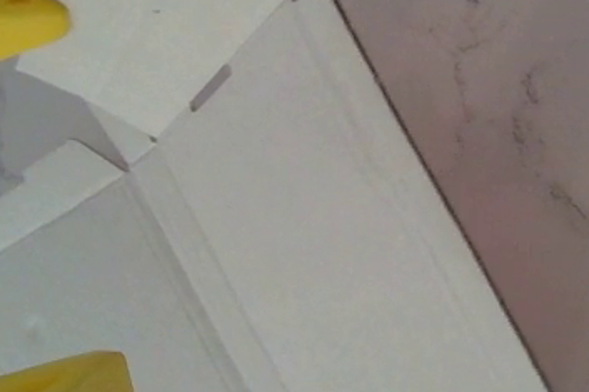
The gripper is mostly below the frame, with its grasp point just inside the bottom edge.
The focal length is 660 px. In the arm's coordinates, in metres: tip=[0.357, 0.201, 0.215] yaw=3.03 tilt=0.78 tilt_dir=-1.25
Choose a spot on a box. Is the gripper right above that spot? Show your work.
Box: pixel (331, 179)
Going straight down, the gripper lands at: (512, 352)
Gap right in the image ≈ -0.046 m
Gap up in the image ≈ 0.046 m
Image right, in the arm's axes = (cos(yaw), sin(yaw)) = (cos(3.03), sin(3.03)) = (-0.994, 0.111)
Image up, in the arm's axes = (-sin(yaw), cos(yaw)) = (-0.111, -0.994)
Move = gap right × image right + gap up × image up = -0.046 × (-0.994, 0.111) + 0.046 × (-0.111, -0.994) = (0.041, -0.051) m
Goal = tip + move = (0.357, 0.201) + (0.041, -0.051) = (0.398, 0.150) m
Distance to move = √(0.041² + (-0.051)²) = 0.065 m
Lined up (within 0.02 m)? 0.065 ≥ 0.02, so no
